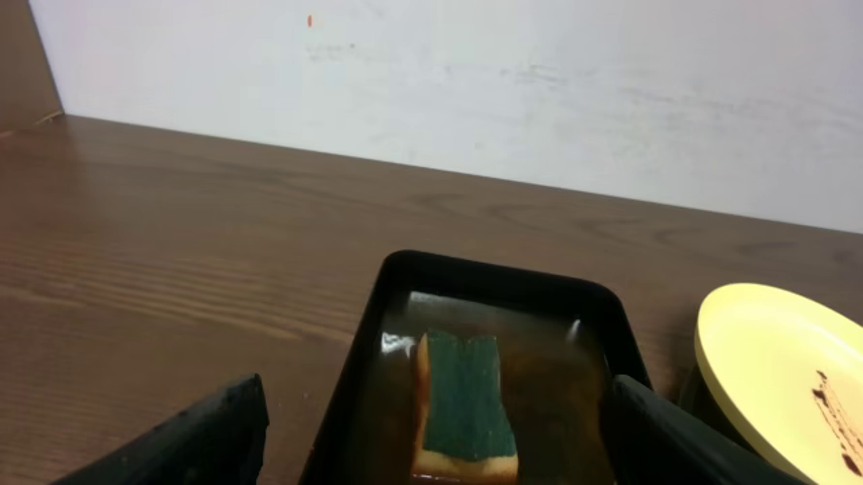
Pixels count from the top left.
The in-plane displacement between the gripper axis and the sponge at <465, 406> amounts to 1.8 cm right and 11.8 cm down.
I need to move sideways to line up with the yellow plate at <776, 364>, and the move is 25.5 cm right.
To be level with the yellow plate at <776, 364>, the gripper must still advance 18.1 cm.
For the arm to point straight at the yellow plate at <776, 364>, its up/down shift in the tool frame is 15.2 cm down.
